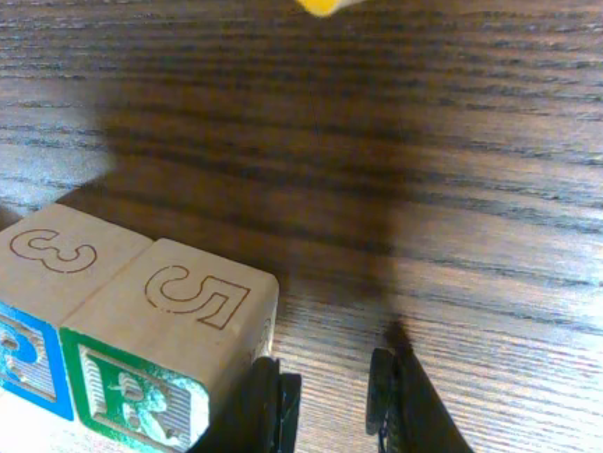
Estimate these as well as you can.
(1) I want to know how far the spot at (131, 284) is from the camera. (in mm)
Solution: 89
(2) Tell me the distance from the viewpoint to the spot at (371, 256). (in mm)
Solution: 87
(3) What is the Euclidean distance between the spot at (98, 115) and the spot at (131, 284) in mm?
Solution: 36
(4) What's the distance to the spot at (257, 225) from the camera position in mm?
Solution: 93
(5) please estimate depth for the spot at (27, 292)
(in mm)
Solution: 85
